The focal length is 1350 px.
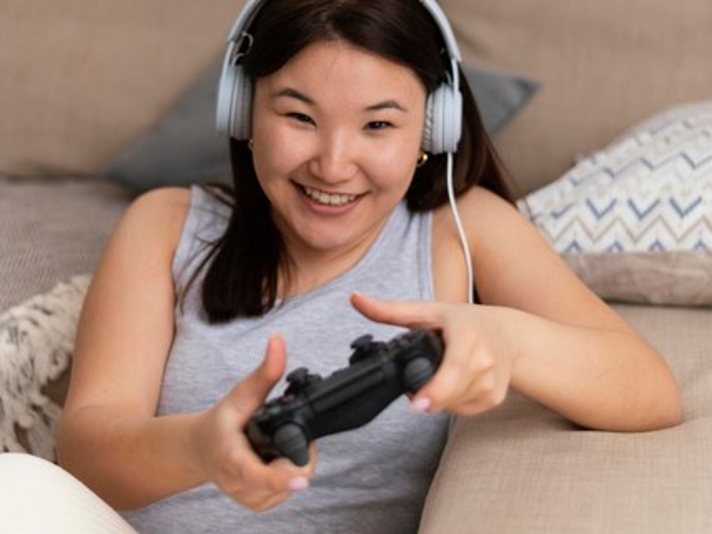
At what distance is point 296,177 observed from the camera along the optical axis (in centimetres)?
116

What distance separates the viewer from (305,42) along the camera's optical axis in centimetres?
114

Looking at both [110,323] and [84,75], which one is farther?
[84,75]

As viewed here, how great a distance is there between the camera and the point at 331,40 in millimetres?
1134

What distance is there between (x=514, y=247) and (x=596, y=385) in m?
0.21

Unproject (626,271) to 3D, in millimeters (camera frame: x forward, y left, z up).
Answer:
(1453, -291, -5)

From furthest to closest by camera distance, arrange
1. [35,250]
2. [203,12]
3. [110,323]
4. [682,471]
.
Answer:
[203,12]
[35,250]
[110,323]
[682,471]

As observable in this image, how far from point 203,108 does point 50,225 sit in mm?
284

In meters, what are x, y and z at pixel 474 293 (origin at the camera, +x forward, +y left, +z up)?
(1.29, -0.11, -0.03)

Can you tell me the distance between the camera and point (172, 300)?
1252 mm

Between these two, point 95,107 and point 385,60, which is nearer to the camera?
point 385,60

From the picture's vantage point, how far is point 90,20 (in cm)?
209

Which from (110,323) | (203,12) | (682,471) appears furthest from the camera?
(203,12)

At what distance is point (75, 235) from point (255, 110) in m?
0.67

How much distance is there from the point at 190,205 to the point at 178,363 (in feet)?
0.61

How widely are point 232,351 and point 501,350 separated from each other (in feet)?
1.01

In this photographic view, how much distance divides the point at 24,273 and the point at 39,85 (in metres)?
0.58

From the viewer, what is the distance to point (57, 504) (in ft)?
3.08

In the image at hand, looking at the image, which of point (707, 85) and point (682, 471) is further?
point (707, 85)

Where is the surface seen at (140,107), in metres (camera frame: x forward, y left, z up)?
(2.06, 0.33, 0.24)

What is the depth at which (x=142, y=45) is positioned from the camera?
81.1 inches

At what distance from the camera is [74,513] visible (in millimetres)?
940

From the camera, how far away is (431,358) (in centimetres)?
86
